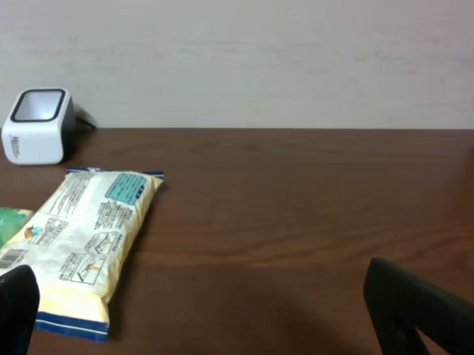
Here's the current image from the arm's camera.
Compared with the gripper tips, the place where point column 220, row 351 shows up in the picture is lower.
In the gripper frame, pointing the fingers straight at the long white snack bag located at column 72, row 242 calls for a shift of 11.4 cm to the left and 10.5 cm down.
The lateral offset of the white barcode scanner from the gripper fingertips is 23.1 cm to the left.
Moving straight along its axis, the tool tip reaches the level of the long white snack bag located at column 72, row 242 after 16.8 cm.
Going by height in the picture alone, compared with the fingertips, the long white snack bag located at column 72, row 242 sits higher.
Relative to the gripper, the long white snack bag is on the left.
